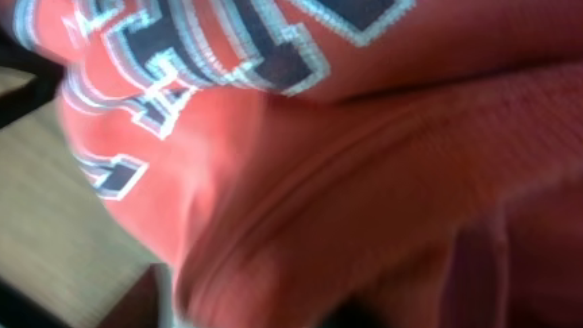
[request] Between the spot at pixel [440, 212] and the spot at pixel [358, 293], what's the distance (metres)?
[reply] 0.020 metres
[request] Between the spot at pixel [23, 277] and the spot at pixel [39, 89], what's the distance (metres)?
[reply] 0.156 metres
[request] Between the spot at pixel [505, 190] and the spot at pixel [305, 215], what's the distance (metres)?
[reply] 0.033 metres
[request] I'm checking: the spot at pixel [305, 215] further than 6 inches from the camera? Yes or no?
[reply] no
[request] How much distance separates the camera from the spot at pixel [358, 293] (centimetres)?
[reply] 8.0 centimetres
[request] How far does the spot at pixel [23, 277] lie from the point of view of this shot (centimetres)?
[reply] 24.2 centimetres
